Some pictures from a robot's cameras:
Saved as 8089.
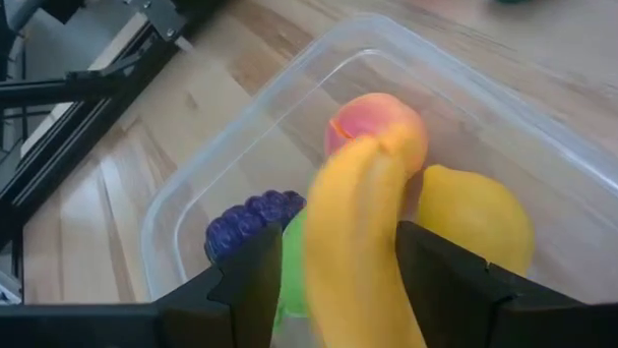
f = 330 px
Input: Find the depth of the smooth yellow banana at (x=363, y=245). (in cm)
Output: roughly 10.9 cm
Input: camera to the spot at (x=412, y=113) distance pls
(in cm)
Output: roughly 16.4 cm
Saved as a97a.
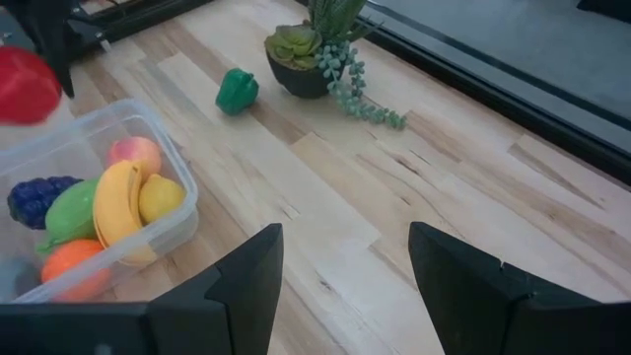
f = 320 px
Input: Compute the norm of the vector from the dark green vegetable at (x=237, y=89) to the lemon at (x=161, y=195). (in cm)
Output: roughly 16.0 cm
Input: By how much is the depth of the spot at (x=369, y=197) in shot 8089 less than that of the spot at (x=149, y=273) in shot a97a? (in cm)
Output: 17.9 cm
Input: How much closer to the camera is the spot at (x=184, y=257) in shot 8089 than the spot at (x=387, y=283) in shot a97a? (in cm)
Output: 9.9 cm
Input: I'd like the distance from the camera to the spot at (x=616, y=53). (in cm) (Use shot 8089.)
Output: roughly 16.2 cm
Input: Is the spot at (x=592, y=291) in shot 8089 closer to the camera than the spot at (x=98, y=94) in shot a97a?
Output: yes
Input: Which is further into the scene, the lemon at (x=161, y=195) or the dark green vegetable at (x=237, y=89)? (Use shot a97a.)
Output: the dark green vegetable
